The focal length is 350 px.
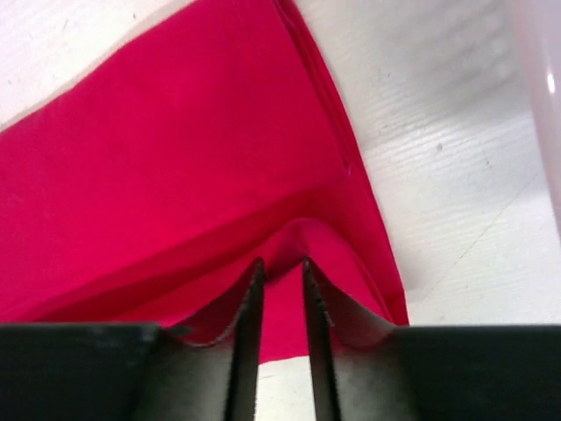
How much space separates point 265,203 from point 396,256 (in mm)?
86

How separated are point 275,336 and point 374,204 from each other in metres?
0.122

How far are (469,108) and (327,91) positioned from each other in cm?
6.7

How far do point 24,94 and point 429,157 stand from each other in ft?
0.692

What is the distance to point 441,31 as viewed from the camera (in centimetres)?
14.3

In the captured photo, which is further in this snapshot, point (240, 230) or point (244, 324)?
point (240, 230)

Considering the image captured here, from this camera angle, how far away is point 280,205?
0.194 m

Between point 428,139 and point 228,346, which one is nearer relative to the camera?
point 228,346

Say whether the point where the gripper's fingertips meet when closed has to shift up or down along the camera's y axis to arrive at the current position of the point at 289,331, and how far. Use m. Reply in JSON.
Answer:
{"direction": "down", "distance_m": 0.064}

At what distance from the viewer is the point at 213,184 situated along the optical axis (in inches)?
7.61

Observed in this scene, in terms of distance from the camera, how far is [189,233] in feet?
0.698

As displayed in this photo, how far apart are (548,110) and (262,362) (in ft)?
0.798

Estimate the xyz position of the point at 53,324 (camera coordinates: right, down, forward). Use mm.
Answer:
(-24, 11, 35)

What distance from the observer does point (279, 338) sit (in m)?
0.247

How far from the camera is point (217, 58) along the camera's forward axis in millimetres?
154

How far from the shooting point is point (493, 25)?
14.0cm

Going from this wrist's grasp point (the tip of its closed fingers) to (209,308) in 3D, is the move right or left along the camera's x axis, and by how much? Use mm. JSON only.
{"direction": "left", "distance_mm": 20}

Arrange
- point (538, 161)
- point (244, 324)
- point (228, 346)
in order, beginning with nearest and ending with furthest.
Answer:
point (228, 346), point (244, 324), point (538, 161)

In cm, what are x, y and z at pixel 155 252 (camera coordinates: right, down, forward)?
(-8.5, 2.3, 22.3)

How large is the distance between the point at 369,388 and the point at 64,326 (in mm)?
41

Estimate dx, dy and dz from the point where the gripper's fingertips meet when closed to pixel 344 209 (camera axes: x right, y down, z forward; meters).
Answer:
(0.033, -0.022, 0.041)

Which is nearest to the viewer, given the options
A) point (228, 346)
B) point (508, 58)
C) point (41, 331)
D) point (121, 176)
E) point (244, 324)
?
point (41, 331)

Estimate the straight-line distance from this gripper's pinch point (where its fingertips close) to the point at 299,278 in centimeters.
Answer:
7.0

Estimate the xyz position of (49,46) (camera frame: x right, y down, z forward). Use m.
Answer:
(-0.114, -0.081, 0.163)

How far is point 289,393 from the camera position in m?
0.303

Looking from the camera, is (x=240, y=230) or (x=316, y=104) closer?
(x=316, y=104)

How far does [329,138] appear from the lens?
6.62 inches
